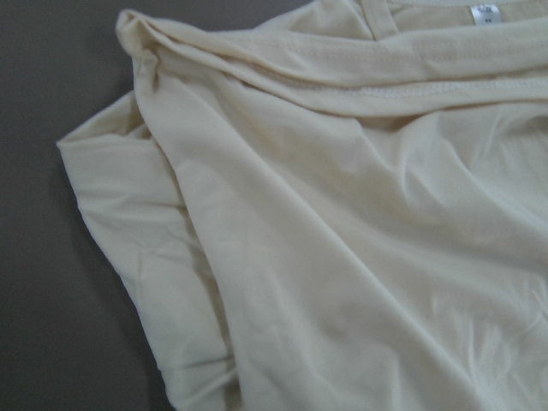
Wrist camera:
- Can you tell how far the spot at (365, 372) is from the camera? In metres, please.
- About 0.181 m
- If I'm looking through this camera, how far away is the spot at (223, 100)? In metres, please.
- About 0.201 m
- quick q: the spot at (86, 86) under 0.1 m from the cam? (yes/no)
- No
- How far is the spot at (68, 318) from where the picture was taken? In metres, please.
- About 0.170 m
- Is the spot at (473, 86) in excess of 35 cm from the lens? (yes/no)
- No
